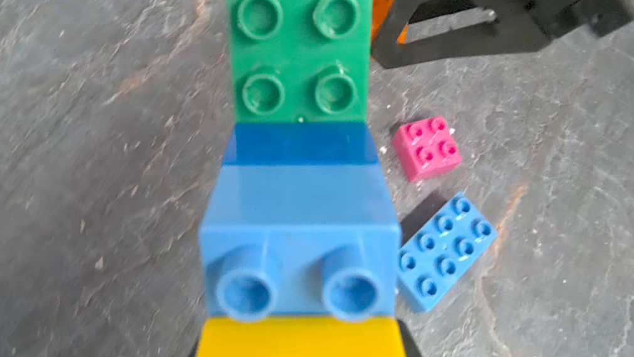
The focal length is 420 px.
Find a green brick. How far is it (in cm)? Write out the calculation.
Pixel: (297, 15)
Opposite edges: (231, 47), (369, 46)
Size in pixels = sqrt((369 - 231)^2 + (47 - 46)^2) = 138 px
True size: about 2.8 cm
Distance from the camera = focal length * true size / size in pixels = 420 * 2.8 / 138 = 8.5 cm
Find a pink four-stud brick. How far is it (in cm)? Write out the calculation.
Pixel: (427, 152)
Opposite edges: (400, 159), (451, 138)
Size in pixels = sqrt((451 - 400)^2 + (159 - 138)^2) = 55 px
True size: about 3.5 cm
Distance from the camera = focal length * true size / size in pixels = 420 * 3.5 / 55 = 26.7 cm
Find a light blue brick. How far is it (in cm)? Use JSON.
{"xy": [452, 241], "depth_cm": 24.4}
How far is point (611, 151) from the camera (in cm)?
30.5
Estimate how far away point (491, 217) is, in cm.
27.3
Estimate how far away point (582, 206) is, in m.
0.283
